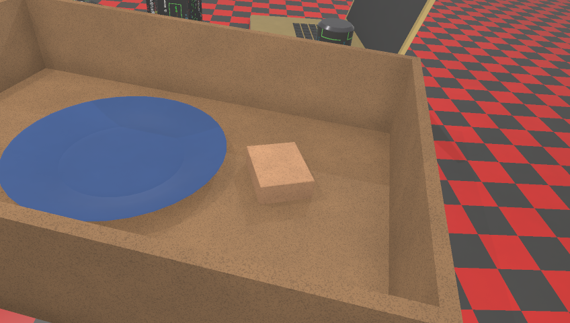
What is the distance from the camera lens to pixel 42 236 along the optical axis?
0.794 feet

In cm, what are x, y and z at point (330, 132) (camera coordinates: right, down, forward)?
(6.7, -4.3, 57.2)

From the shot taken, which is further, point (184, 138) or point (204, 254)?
point (184, 138)

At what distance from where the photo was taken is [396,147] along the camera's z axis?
1.619ft

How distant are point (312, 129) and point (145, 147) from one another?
234 millimetres

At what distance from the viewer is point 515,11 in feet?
4.167

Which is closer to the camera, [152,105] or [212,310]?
[212,310]

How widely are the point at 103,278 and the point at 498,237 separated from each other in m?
0.400

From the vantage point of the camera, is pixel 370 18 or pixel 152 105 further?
pixel 370 18

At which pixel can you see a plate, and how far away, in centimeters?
(113, 158), 47.3 centimeters

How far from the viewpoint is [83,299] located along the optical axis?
0.911 ft

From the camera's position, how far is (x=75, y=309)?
28.9 cm

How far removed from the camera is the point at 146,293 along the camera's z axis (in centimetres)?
25.4

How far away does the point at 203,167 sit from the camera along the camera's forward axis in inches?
17.98

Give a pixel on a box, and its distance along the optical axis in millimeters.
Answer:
[279,173], 442 millimeters

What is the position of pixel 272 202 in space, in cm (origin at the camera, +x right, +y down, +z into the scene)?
(-1.4, 4.6, 43.9)

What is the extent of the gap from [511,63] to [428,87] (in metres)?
0.288

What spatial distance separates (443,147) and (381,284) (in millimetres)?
285

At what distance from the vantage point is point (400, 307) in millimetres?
214
